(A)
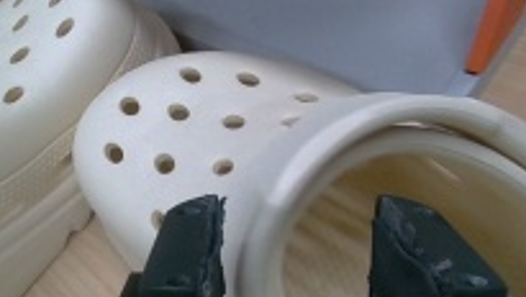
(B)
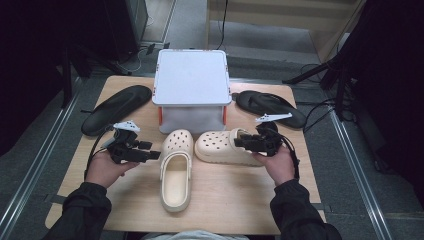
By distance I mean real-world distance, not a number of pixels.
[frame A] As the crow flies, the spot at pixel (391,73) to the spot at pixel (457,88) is 3 cm.
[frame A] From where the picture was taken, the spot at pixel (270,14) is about 29 cm away.
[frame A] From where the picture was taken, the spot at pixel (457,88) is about 23 cm away.
